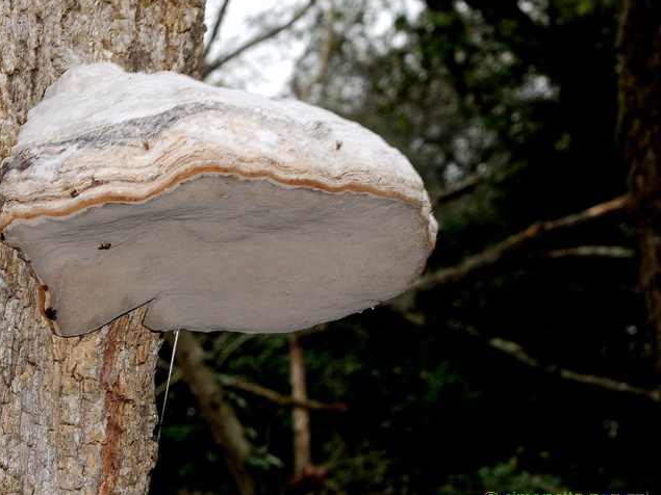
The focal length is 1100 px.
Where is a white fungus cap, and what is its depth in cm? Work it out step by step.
Location: (205, 207)
Edge pixels: (2, 182), (433, 235)
Span in the image = √((433 - 2)² + (235 - 182)²) = 434 px
Physical span ≈ 22.7 cm
Distance = focal length · physical span / span in the image = 1100 · 22.7 / 434 = 57.5 cm
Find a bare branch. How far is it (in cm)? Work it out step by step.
Location: (515, 244)
Edge pixels: (411, 290), (628, 197)
Span in the image = √((628 - 411)² + (290 - 197)²) = 236 px
Physical span ≈ 36.2 cm
Distance = focal length · physical span / span in the image = 1100 · 36.2 / 236 = 168.7 cm
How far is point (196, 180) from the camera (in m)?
0.535
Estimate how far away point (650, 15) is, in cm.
125.9
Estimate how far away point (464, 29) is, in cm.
235.9
